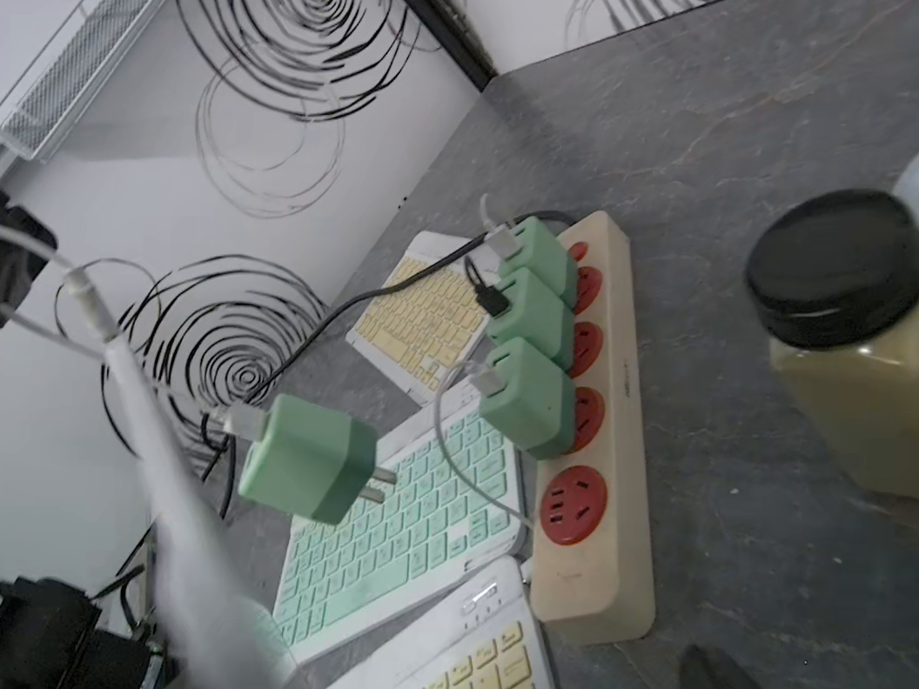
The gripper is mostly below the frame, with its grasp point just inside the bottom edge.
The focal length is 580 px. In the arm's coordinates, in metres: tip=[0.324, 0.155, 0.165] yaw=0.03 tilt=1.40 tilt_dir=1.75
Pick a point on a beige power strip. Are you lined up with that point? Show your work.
Beige power strip: at (600, 576)
Going straight down, the gripper lands: below the picture
Offset right in the picture ≈ -0.033 m
Offset up in the picture ≈ 0.090 m
Picture right, in the arm's axes = (cos(yaw), sin(yaw)) = (cos(0.03), sin(0.03)) = (1.000, 0.030)
Picture up, in the arm's axes = (-sin(yaw), cos(yaw)) = (-0.030, 1.000)
Move = offset right · picture right + offset up · picture up = -0.033 · (1.000, 0.030) + 0.090 · (-0.030, 1.000) = (-0.036, 0.089) m
New position = tip + move = (0.324, 0.155) + (-0.036, 0.089) = (0.288, 0.244) m
Length of the move = √((-0.036)² + 0.089²) = 0.096 m
Lined up (within 0.02 m)? 0.096 ≥ 0.02, so no
